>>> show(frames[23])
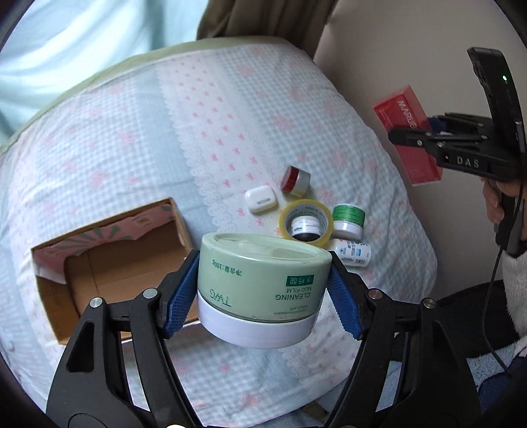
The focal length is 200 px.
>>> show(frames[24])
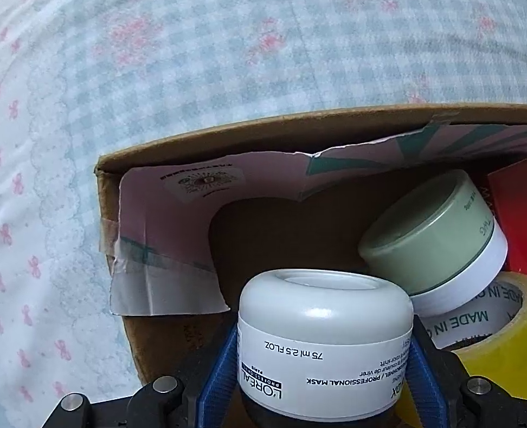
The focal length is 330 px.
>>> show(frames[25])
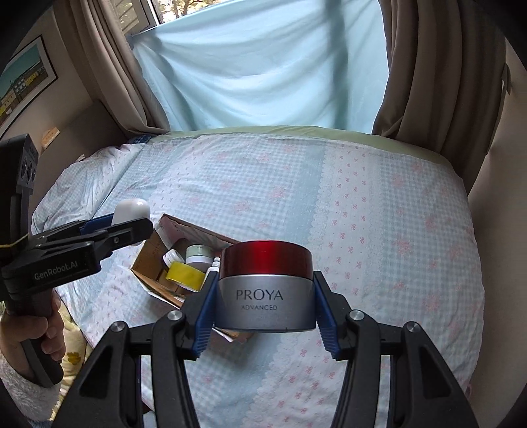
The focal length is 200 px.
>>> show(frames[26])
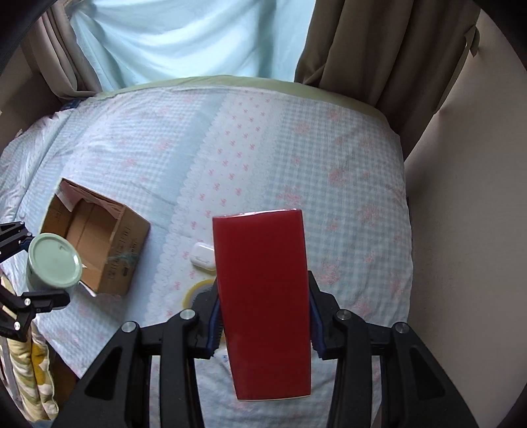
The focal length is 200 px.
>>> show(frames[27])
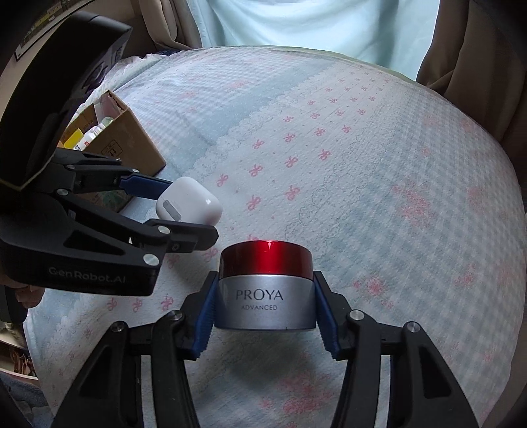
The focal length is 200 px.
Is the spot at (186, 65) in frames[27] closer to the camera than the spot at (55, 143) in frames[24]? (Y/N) N
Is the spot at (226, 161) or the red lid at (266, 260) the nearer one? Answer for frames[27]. The red lid at (266, 260)
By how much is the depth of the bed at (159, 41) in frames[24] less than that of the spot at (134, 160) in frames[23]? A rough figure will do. 16 centimetres
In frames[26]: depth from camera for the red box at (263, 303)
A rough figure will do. Around 8 centimetres
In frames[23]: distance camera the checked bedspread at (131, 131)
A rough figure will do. Around 37 centimetres
